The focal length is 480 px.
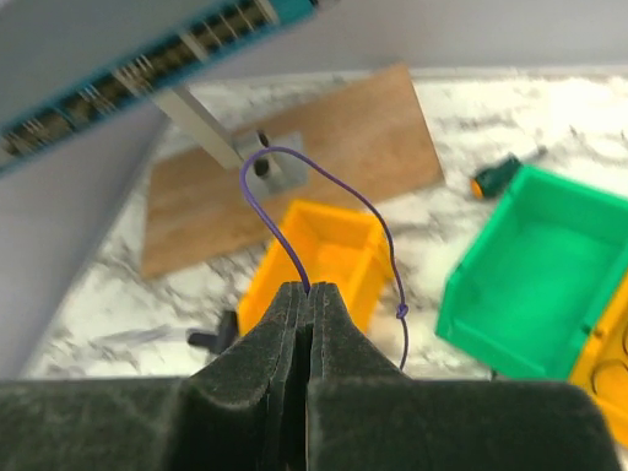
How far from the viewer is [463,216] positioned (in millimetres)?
545

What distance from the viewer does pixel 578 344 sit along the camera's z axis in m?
0.36

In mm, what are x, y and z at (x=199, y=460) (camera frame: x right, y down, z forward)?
(-9, 18, 39)

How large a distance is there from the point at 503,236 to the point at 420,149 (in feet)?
0.59

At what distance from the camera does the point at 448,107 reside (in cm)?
63.2

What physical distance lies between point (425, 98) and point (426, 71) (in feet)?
0.17

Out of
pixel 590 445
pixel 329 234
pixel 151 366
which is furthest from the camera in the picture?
pixel 151 366

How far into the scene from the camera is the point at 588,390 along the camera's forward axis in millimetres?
406

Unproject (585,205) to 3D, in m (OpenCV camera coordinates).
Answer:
(0.250, -0.028, 0.431)

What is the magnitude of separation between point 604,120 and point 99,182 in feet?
2.46

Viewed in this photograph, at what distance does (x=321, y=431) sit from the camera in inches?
1.27

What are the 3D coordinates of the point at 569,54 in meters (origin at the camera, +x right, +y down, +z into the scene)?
(0.318, -0.225, 0.580)

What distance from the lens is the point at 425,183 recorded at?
0.57 m

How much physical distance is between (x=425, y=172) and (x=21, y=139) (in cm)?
42.1

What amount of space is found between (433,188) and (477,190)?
0.208 feet

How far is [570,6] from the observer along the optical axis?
1.731 ft

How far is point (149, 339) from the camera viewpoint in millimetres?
642

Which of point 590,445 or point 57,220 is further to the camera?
point 57,220

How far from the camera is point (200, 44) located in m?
0.37

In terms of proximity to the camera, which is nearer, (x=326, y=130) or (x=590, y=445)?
(x=590, y=445)

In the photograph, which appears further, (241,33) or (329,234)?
(329,234)

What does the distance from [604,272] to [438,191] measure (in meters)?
0.20

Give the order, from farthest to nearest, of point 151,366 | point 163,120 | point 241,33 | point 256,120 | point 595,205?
point 163,120 > point 256,120 > point 151,366 > point 595,205 > point 241,33
